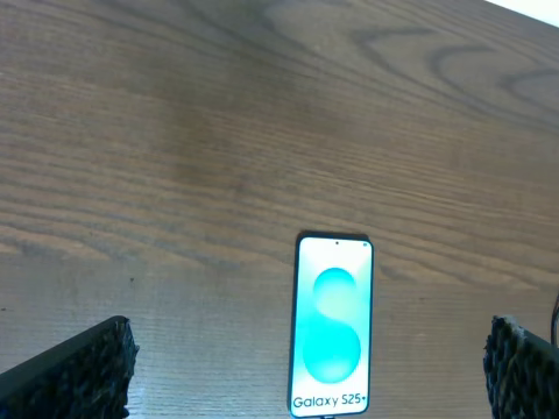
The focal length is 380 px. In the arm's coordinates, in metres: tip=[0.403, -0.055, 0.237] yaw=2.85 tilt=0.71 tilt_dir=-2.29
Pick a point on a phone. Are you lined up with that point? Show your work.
Phone: pixel (333, 271)
Going straight down, the gripper lands at: (218, 296)
Gap right in the picture: about 0.101 m
Gap up in the picture: about 0.023 m
Picture right, in the arm's axes = (cos(yaw), sin(yaw)) = (cos(2.85), sin(2.85)) = (-0.958, 0.287)
Picture up, in the arm's axes = (-sin(yaw), cos(yaw)) = (-0.287, -0.958)
Move = gap right * picture right + gap up * picture up = 0.101 * (-0.958, 0.287) + 0.023 * (-0.287, -0.958) = (-0.103, 0.007) m
New position = tip + move = (0.403, -0.055) + (-0.103, 0.007) = (0.300, -0.048) m
Distance to move = sqrt((-0.103)^2 + 0.007^2) = 0.103 m
Lined up (within 0.02 m)? 0.103 >= 0.02, so no
